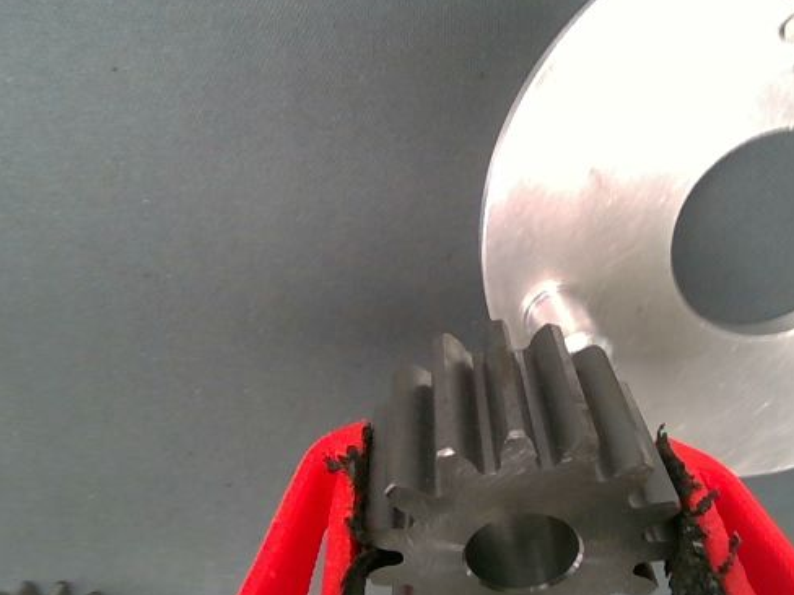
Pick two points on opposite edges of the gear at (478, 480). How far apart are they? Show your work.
Physical size ≈ 3.9 cm
Edge pixels: (372, 474), (675, 492)
Apparent size = √((675 − 372)² + (492 − 474)²) = 304 px
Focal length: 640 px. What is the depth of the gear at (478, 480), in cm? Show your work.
Distance from the camera = focal length × physical size / apparent size = 640 × 3.9 / 304 = 8.2 cm
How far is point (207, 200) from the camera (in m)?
0.146
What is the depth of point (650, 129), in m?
0.139
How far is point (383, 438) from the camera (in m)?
0.087
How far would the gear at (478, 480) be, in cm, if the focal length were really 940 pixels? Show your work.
Distance from the camera = focal length × physical size / apparent size = 940 × 3.9 / 304 = 12.1 cm
